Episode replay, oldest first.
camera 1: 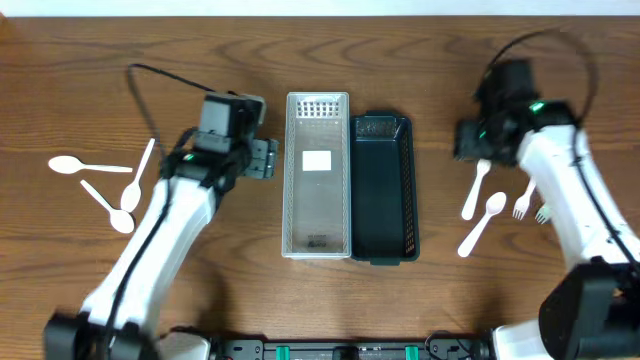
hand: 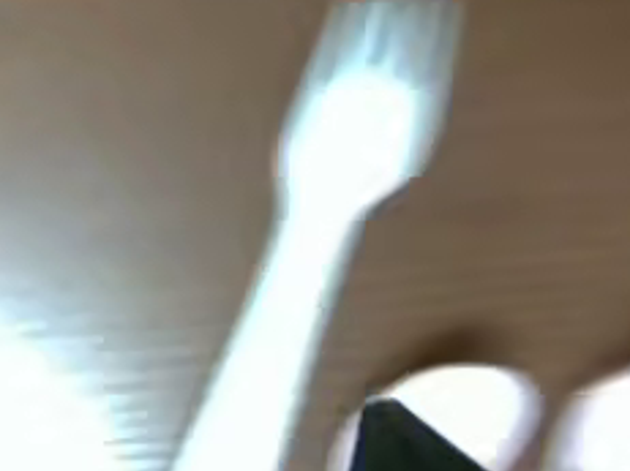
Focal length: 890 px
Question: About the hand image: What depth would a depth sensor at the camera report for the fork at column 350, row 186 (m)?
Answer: 0.236m

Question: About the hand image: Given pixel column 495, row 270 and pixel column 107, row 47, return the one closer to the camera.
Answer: pixel column 107, row 47

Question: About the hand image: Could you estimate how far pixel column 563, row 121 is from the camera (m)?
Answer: 0.243m

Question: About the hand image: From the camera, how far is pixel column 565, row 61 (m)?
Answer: 0.239m

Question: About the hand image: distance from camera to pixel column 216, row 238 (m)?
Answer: 0.233m

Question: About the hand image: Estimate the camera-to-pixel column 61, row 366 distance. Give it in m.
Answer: 0.233m

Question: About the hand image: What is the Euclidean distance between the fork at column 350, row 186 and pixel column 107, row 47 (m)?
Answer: 0.072m

